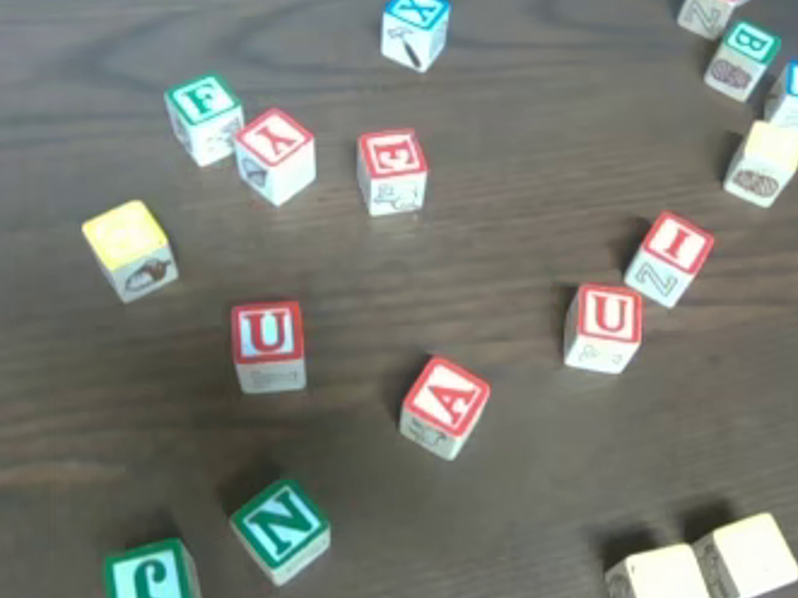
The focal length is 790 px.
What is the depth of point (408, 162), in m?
0.400
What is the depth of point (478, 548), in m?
0.346
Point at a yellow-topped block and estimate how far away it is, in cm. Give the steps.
Pixel: (126, 237)
Edge pixels: (95, 250), (156, 220)
Size in the image = √((156 − 95)² + (250 − 220)²) = 68 px
True size ≈ 3.0 cm
Distance = focal length × true size / size in the image = 790 × 3.0 / 68 = 34.9 cm
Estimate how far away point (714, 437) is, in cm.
38.4
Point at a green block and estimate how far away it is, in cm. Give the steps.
Pixel: (280, 526)
Edge pixels: (258, 497), (309, 562)
Size in the image = √((309 − 258)² + (562 − 497)²) = 83 px
True size ≈ 3.3 cm
Distance = focal length × true size / size in the image = 790 × 3.3 / 83 = 31.4 cm
